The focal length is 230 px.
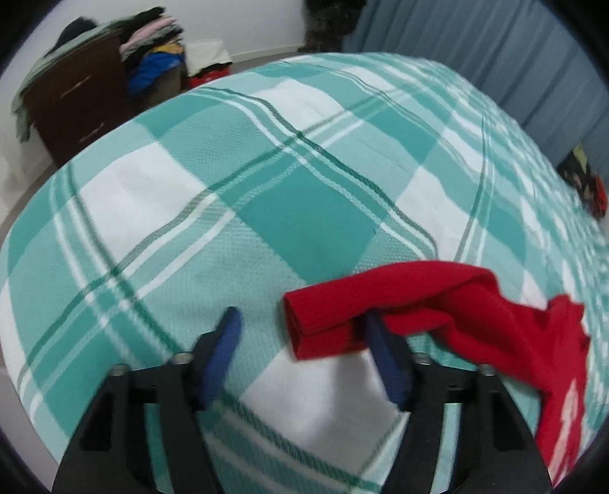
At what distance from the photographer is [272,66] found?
27.6cm

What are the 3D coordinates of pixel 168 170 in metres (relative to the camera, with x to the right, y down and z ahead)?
(-0.098, -0.060, 0.146)

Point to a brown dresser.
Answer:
(72,102)

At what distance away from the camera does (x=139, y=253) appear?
11.7 centimetres

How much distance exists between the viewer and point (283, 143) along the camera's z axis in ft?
0.590

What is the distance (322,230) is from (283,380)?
0.095 meters

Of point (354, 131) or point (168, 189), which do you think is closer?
point (168, 189)

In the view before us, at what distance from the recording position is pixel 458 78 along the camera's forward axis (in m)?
0.793

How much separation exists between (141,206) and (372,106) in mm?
279

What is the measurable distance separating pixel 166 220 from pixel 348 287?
11.5cm

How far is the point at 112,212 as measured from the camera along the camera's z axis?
4.84 inches

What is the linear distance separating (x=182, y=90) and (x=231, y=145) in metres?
1.335

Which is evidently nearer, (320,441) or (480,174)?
(320,441)

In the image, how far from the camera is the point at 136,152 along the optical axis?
0.484ft

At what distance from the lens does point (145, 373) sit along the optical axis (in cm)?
6.3

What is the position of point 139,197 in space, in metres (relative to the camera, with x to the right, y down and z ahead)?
(-0.112, -0.037, 0.131)

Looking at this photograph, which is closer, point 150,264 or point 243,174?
point 150,264

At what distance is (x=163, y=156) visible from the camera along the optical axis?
0.151 m
